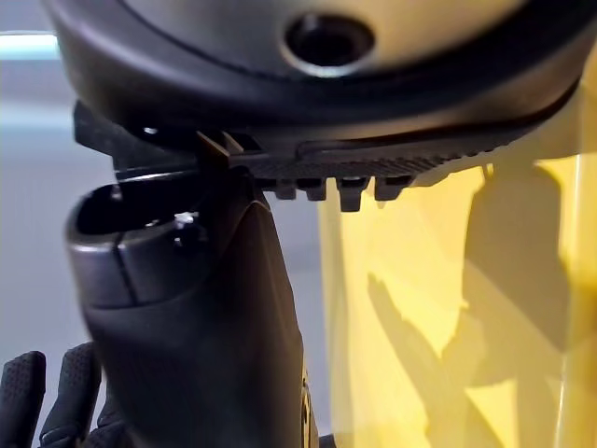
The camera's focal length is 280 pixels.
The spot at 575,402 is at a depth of 78 mm.
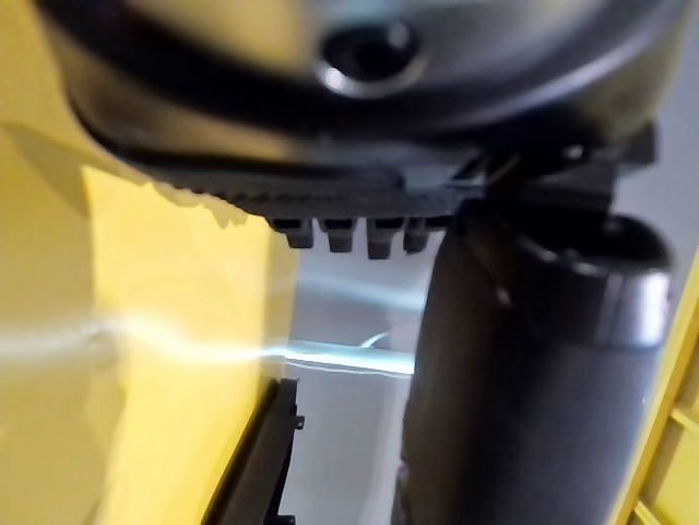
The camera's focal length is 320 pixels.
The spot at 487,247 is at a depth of 50 mm.
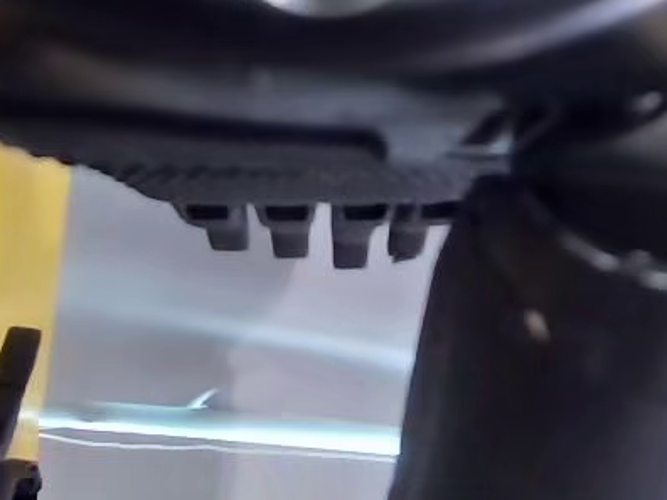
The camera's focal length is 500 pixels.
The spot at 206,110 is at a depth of 54 mm.
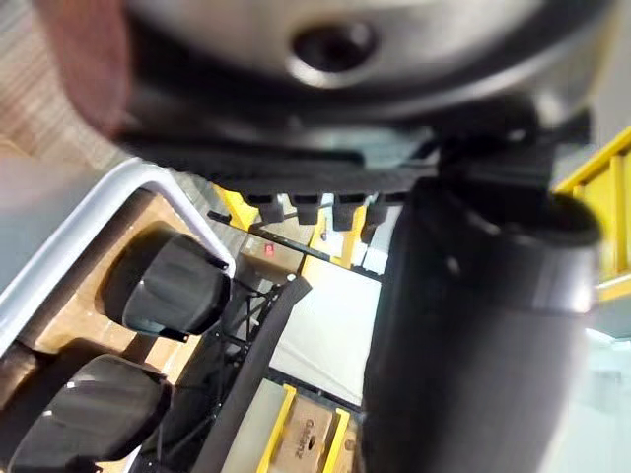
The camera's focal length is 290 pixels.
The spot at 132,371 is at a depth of 435 mm.
